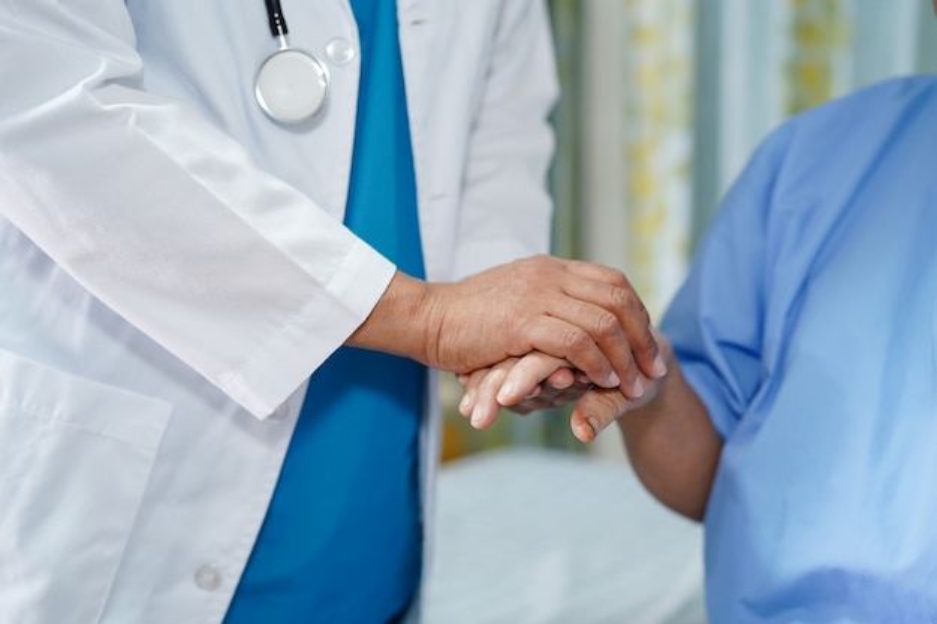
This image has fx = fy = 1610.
What's the range from the camera to the stethoscope chest piece at x=291, y=86? Answer in a sentence.
Answer:
In camera coordinates, the stethoscope chest piece at x=291, y=86 has a depth of 990 millimetres.
Could you estimate how far the spot at pixel x=898, y=288 is from the camera? Answer in a sentence.
Answer:
The spot at pixel x=898, y=288 is at a depth of 1047 millimetres.
Nearer to camera: the spot at pixel x=53, y=240, or the spot at pixel x=440, y=141? Answer in a sentence.
Answer:
Of the spot at pixel x=53, y=240 and the spot at pixel x=440, y=141, nearest the camera position is the spot at pixel x=53, y=240.
Not the pixel distance, the real one: how far is the stethoscope chest piece at x=291, y=86 from the spot at pixel x=53, y=240? Answer in a sentence.
Answer:
The Euclidean distance from the stethoscope chest piece at x=291, y=86 to the spot at pixel x=53, y=240 measures 177 millimetres.
Where along the depth axis is the spot at pixel x=841, y=323, counting from the camera? Answer in a sentence.
Answer:
The distance from the camera to the spot at pixel x=841, y=323 comes out to 1052 millimetres.
Measure the spot at pixel x=440, y=141 to the spot at pixel x=841, y=323, straight line. Answer in a sentence.
Answer:
The straight-line distance between the spot at pixel x=440, y=141 and the spot at pixel x=841, y=323 is 289 millimetres.
